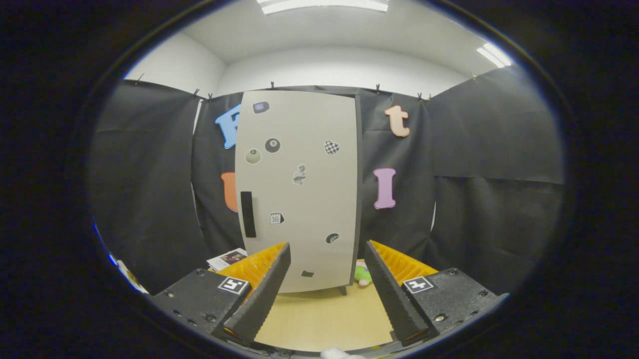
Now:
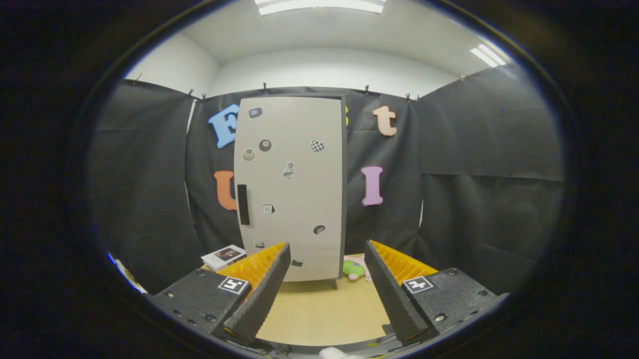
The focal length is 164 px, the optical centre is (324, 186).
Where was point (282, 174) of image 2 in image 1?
[293, 179]
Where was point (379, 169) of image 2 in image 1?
[392, 171]
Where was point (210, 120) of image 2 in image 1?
[217, 121]
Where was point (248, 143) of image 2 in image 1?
[253, 143]
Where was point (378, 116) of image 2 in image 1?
[390, 116]
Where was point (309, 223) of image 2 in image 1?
[321, 231]
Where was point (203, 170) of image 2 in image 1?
[211, 172]
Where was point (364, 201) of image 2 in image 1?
[376, 204]
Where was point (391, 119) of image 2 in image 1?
[404, 120]
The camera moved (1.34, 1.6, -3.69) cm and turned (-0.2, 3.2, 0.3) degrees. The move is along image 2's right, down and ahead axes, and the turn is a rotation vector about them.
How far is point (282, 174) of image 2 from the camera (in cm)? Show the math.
Same point in image 1: (293, 179)
Lens distortion: small
Corrected for the turn = (293, 179) rotated by (0.2, -3.2, -0.3) degrees = (283, 179)
Disparity in y = 179 - 174 = 5 px, too small to triangulate
Estimated depth ~ 46.6 cm
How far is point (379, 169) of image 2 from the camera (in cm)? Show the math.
Same point in image 1: (392, 171)
Lens distortion: small
Corrected for the turn = (392, 171) rotated by (0.2, -3.2, -0.3) degrees = (381, 170)
Disparity in x = 381 - 379 = 2 px, too small to triangulate
Estimated depth ~ 109.1 cm
